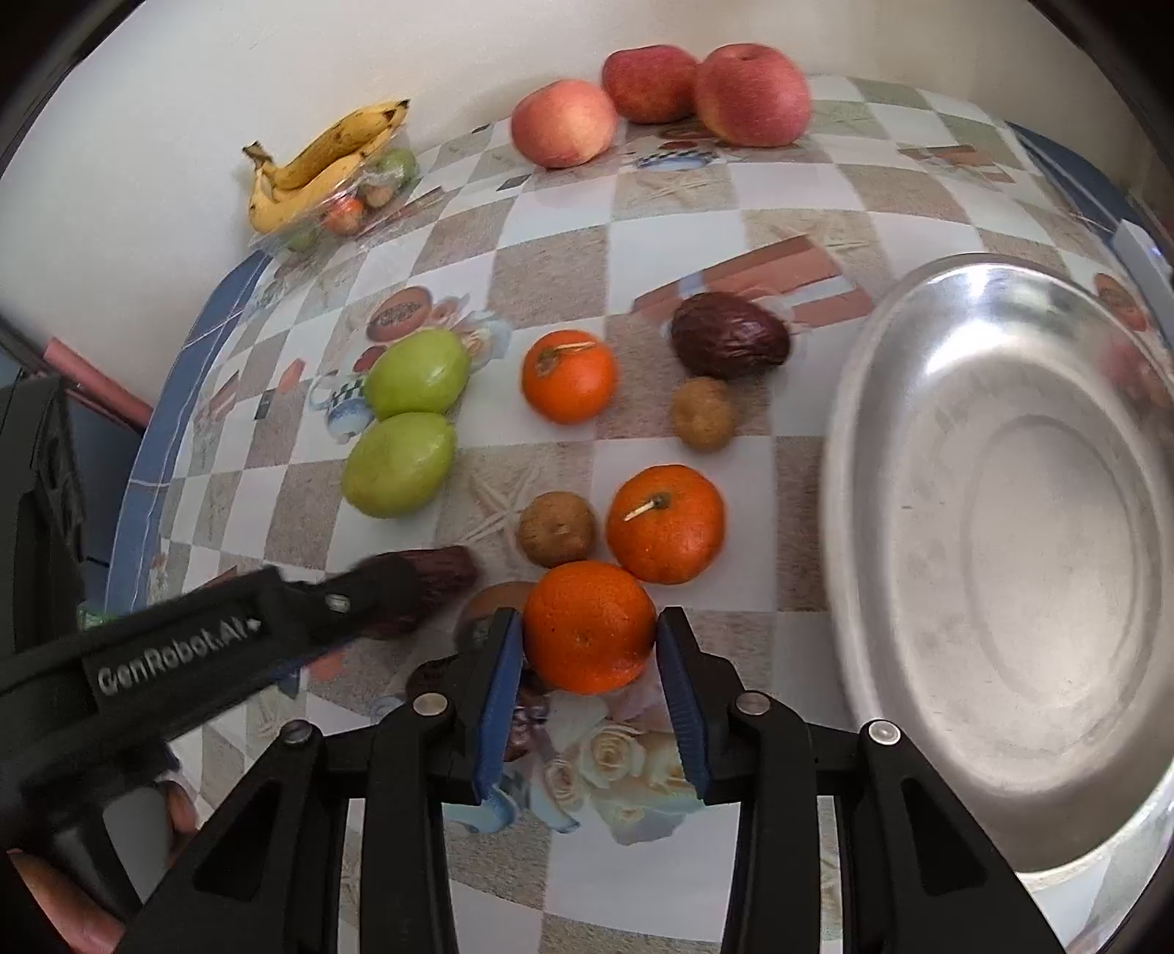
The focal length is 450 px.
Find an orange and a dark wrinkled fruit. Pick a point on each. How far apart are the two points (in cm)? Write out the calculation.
Orange: pixel (588, 621), depth ≈ 11.4 cm
Dark wrinkled fruit: pixel (723, 336), depth ≈ 13.3 cm
Difference in the image plane ≈ 9.5 cm
Depth difference = 13.3 - 11.4 = 1.9 cm
Straight-line distance = sqrt(difference in the image plane^2 + depth difference^2) = sqrt(9.5^2 + 1.9^2) = 9.7 cm
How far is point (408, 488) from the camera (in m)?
0.158
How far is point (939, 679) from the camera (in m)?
0.100
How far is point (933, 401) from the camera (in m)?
0.123
